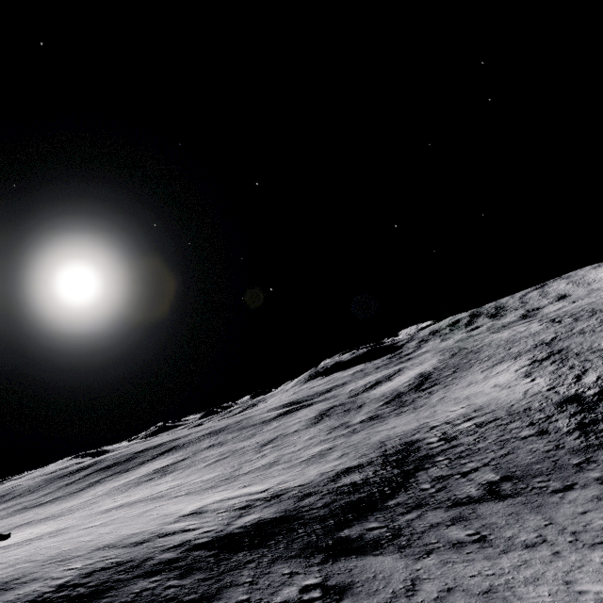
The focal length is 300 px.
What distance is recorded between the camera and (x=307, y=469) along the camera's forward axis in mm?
24625

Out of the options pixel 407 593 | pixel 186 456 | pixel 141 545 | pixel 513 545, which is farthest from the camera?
pixel 186 456

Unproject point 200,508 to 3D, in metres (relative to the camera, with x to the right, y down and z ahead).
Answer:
(-6.74, 13.77, 20.08)

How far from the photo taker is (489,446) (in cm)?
1970

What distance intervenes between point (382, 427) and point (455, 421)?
803 cm

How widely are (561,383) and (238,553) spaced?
30.1 m

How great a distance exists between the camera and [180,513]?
19.8m

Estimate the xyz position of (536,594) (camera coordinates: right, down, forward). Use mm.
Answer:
(6408, 7975, 8219)

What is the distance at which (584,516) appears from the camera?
36.5 ft

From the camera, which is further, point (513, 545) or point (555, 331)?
point (555, 331)

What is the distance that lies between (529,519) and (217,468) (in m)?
33.7

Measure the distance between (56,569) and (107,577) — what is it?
338 cm

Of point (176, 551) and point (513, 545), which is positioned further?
point (176, 551)

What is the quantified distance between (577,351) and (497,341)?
2719cm

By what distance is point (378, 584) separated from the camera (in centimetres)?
970

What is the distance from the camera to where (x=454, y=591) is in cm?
884

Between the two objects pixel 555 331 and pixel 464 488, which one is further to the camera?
pixel 555 331

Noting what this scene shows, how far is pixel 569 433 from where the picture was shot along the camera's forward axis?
717 inches

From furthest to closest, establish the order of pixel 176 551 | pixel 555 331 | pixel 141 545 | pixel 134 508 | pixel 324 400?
pixel 324 400 > pixel 555 331 > pixel 134 508 > pixel 141 545 > pixel 176 551

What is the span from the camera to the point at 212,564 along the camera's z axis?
483 inches

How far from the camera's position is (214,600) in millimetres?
9914

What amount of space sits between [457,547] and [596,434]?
1282 cm

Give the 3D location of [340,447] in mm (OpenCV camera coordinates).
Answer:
(3791, 14115, 29234)
